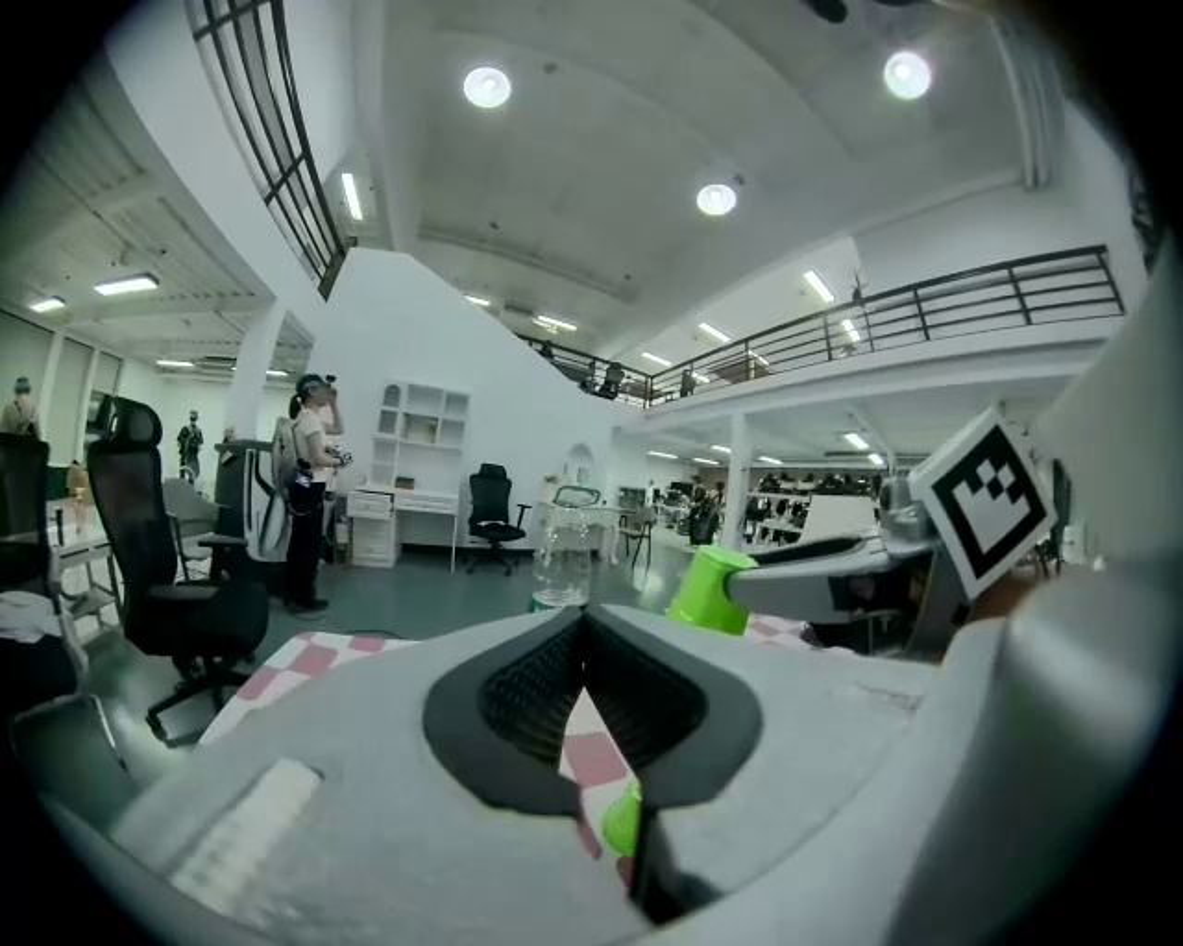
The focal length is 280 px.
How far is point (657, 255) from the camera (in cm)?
489.4
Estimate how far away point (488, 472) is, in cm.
314.4
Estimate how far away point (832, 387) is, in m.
2.655
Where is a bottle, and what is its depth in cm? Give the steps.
Position in the image: (564, 549)
Edge pixels: (539, 547), (590, 552)
Apparent size = sqrt((590 - 539)^2 + (552 - 547)^2) = 51 px
True size: about 7.6 cm
Depth = focal length * true size / apparent size = 280 * 7.6 / 51 = 41.7 cm
